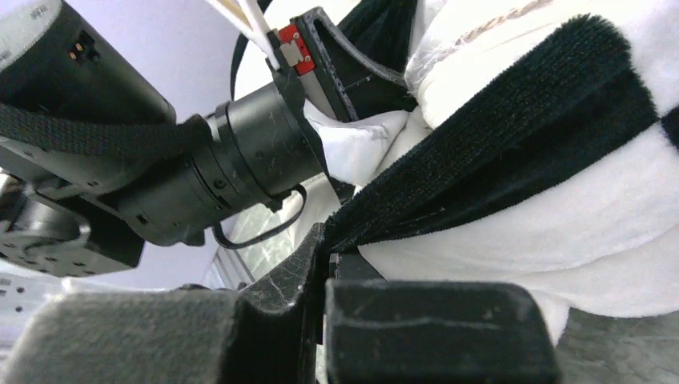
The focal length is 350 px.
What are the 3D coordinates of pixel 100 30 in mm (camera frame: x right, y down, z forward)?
(-419, -274, 586)

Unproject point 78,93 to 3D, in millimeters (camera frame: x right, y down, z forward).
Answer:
(-106, -39, 136)

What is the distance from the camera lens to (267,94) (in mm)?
184

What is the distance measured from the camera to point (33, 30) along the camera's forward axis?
0.131m

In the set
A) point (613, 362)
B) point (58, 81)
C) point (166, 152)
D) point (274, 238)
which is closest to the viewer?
point (58, 81)

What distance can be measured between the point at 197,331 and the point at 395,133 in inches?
6.47

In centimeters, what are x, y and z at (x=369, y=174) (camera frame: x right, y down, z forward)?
(1.2, -0.8, 17.6)

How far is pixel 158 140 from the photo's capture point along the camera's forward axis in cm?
15.8

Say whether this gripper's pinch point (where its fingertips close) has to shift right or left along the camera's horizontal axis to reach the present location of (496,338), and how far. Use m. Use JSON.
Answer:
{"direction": "right", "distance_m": 0.020}

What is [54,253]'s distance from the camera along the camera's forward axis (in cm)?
19.4

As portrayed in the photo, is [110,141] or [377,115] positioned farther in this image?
[377,115]

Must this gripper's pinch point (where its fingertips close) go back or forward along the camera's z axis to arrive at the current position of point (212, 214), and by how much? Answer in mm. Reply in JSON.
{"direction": "forward", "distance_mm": 43}

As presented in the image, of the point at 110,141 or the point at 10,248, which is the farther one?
the point at 10,248

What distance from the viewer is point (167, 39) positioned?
2.103ft

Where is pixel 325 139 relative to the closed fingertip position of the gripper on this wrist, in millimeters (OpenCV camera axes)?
(-4, -43, 15)

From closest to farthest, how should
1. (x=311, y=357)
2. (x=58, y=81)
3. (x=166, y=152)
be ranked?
(x=311, y=357) → (x=58, y=81) → (x=166, y=152)

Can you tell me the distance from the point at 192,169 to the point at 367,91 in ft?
0.325

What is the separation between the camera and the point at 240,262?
686mm

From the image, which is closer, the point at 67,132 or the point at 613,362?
the point at 67,132

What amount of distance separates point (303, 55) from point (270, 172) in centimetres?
6.1

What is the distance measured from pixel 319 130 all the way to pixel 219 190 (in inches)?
2.53

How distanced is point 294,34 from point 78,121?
9.9 cm

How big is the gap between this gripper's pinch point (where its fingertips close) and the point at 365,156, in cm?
4.4

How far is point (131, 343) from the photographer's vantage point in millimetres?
31

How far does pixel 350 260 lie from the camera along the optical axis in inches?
4.02

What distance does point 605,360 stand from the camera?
8.53 inches

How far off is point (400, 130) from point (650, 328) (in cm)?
19.1
